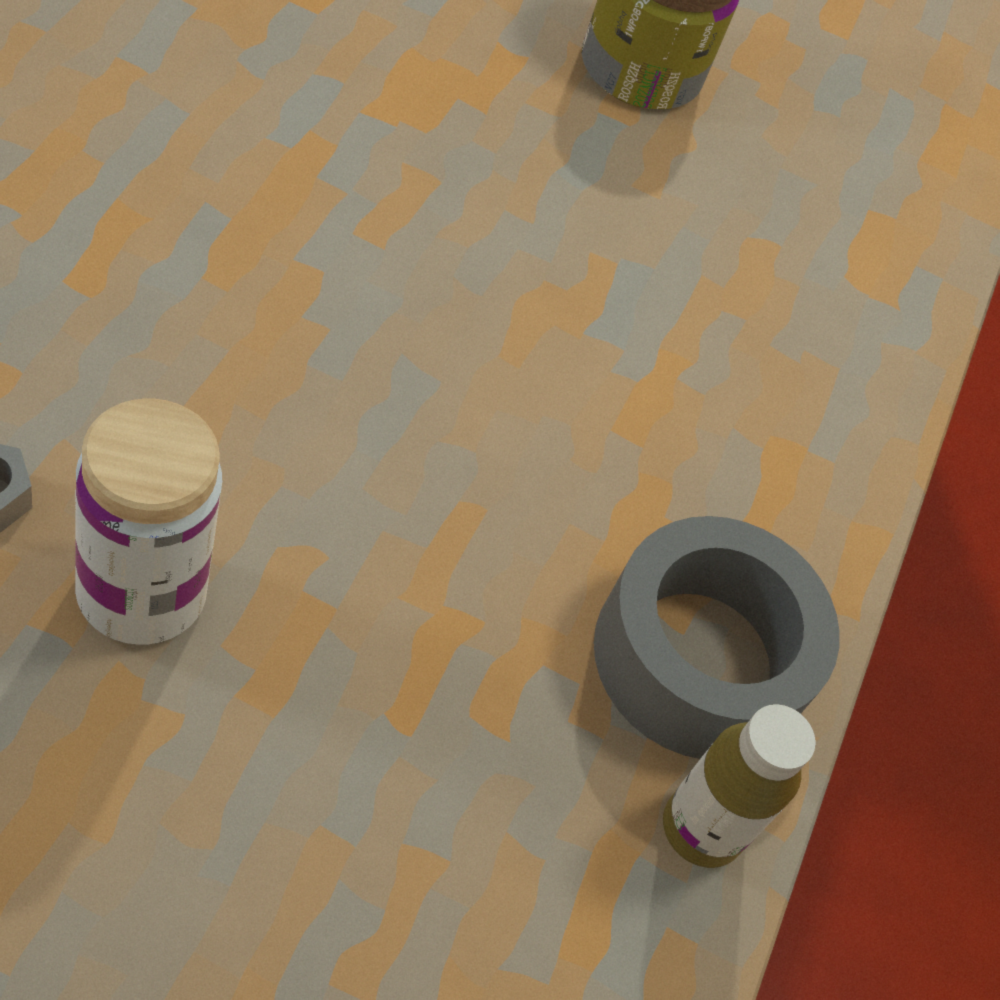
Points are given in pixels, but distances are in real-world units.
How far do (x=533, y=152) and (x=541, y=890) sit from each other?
1.554 ft

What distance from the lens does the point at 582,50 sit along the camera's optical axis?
3.468 feet

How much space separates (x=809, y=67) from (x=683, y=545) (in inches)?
17.84

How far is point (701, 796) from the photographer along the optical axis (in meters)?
0.735

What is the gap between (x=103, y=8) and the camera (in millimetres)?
994

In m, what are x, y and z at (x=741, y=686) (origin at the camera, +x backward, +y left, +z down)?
(-0.776, -0.116, 0.089)

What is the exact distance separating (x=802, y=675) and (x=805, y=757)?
0.312 feet

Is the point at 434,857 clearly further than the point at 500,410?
No

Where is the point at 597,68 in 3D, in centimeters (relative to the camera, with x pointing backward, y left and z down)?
(-104.0, -6.3, -27.7)

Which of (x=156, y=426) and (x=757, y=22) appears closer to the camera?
(x=156, y=426)

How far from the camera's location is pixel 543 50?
3.482 feet

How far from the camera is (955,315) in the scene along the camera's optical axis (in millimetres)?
1012

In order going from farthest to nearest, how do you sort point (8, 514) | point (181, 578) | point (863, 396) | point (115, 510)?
1. point (863, 396)
2. point (8, 514)
3. point (181, 578)
4. point (115, 510)

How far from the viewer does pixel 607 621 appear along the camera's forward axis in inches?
31.71

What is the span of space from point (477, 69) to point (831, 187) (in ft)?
0.791

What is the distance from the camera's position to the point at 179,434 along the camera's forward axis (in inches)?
27.27

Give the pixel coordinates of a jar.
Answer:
(146, 520)

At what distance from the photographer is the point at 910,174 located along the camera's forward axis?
1074 mm
